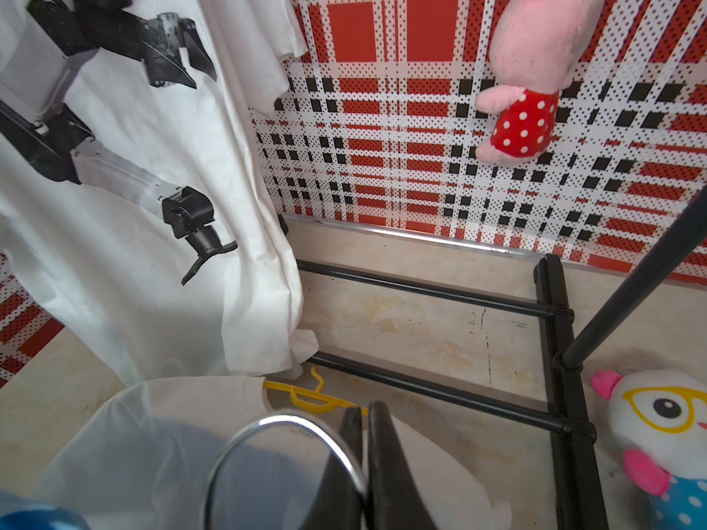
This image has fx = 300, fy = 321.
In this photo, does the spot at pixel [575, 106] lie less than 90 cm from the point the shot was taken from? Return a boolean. True
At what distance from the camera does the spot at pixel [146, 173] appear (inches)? 13.3 in
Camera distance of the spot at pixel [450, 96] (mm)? 456 mm
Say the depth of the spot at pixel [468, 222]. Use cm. 62.0 cm
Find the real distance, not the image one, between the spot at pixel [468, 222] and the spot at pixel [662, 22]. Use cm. 36.1 cm
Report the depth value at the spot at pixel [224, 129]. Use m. 0.361 m
